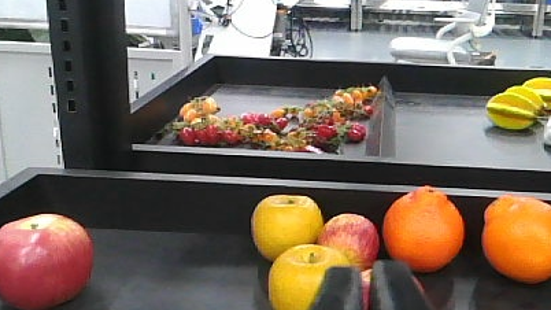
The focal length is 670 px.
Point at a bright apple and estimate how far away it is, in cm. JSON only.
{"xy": [41, 254], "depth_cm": 61.8}
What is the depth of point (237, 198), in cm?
81.1
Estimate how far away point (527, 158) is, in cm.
114.1
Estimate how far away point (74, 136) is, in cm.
83.1
